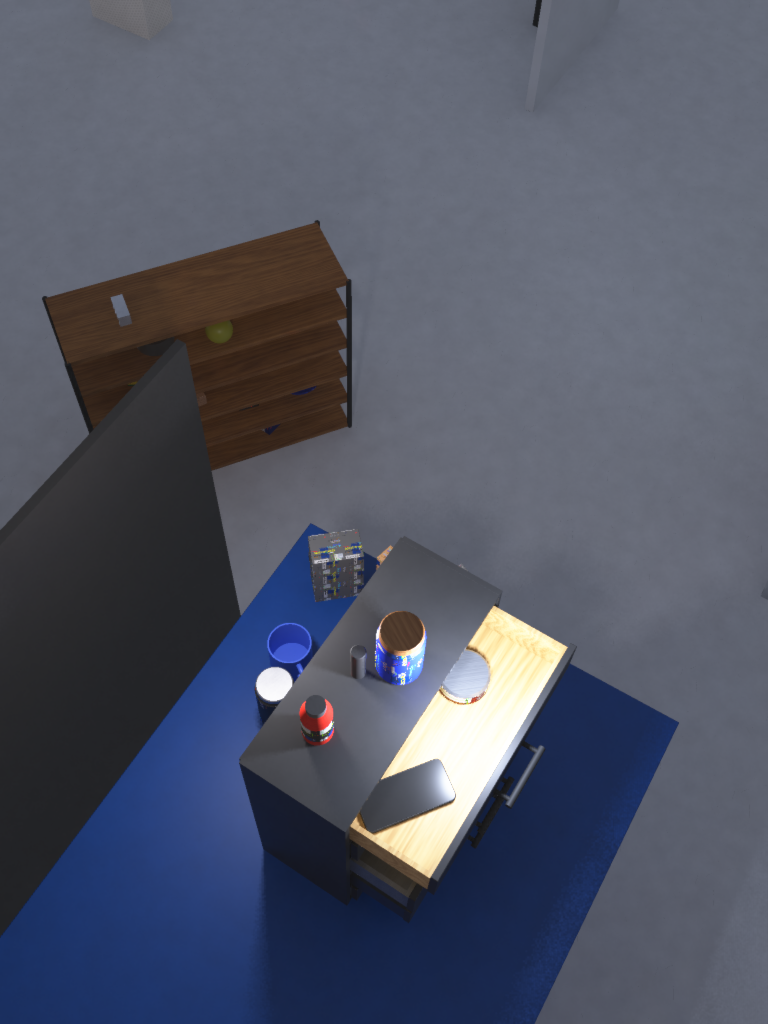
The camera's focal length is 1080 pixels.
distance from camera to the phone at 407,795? 1.64 metres.
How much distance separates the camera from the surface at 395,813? 1.62 metres.
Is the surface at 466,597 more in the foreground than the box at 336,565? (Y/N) Y.
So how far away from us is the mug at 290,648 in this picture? 2.20 metres.
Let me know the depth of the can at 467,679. 1.71 metres.
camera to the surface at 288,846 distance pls 1.84 metres.
